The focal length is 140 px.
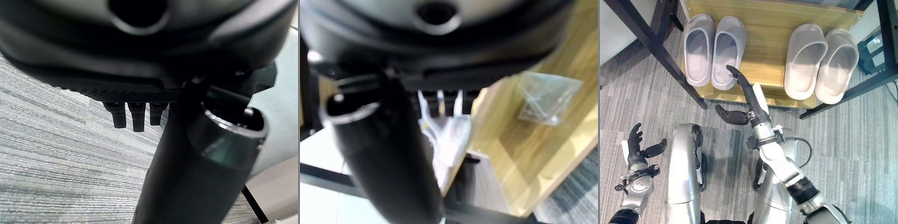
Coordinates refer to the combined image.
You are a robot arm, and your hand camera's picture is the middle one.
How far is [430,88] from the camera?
6.5cm

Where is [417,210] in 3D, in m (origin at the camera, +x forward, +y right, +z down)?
(0.072, -0.016, 0.048)

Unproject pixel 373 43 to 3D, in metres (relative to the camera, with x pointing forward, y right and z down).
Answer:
(0.043, -0.023, -0.022)

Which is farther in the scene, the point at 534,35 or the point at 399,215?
the point at 399,215

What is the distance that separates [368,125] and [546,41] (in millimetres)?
71

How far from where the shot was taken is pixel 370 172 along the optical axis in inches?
2.24

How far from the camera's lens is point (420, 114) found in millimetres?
148

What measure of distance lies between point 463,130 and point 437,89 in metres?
0.12

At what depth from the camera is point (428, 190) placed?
72mm

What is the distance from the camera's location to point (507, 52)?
5.1 cm

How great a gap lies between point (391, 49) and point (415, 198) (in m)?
0.07

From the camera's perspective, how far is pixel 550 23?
46mm

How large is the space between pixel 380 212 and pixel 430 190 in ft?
0.08

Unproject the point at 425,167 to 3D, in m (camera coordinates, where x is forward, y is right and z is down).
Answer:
(0.069, -0.011, 0.025)

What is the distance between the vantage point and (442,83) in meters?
0.06

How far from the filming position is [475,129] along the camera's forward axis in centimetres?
18.9

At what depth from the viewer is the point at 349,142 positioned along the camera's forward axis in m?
0.05

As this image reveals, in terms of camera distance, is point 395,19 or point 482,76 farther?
point 482,76

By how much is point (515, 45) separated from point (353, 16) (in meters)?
0.05

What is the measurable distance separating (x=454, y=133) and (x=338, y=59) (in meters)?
0.15
